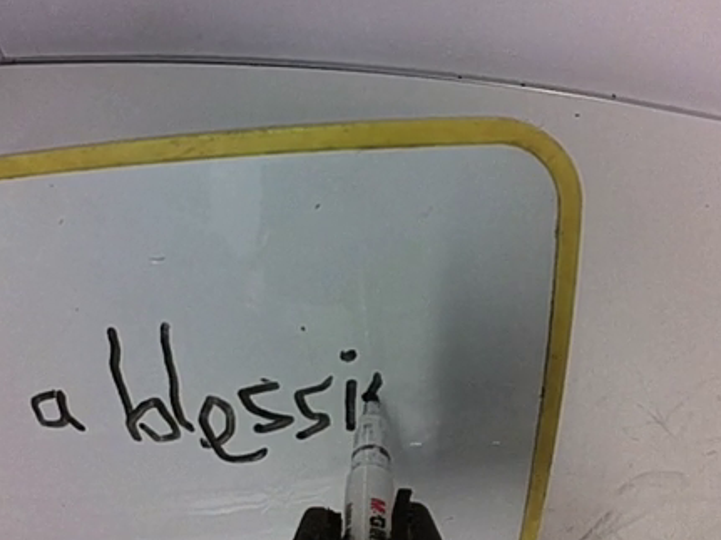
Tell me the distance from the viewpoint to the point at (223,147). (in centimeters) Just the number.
12.7

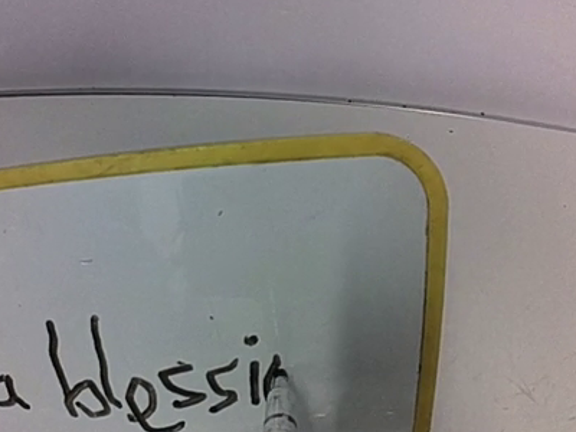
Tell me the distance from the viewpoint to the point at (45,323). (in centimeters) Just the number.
14.0

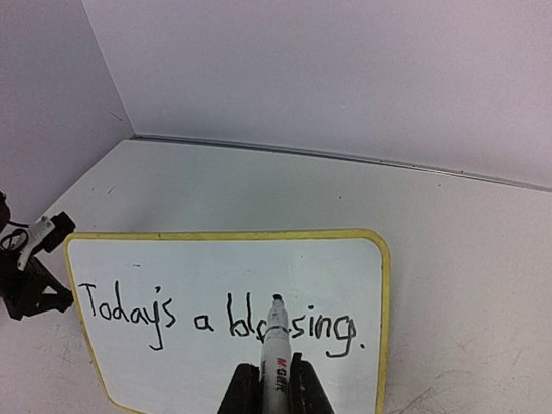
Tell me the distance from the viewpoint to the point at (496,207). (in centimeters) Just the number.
47.1

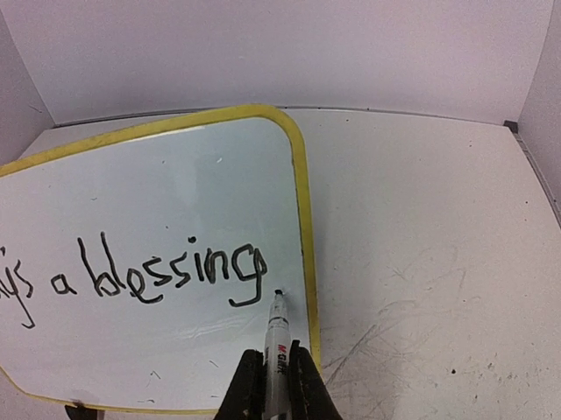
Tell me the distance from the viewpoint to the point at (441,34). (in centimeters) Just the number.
37.6

